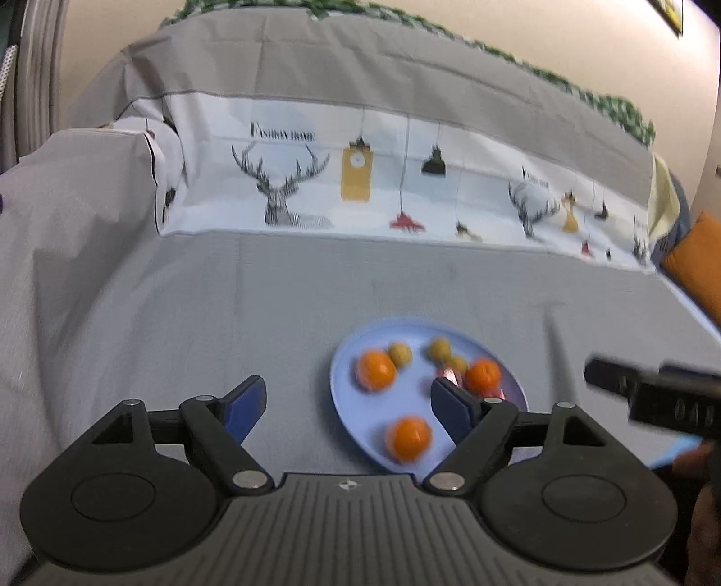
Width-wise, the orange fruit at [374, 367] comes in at 3.7 cm.
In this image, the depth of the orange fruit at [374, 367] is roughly 30.4 cm.
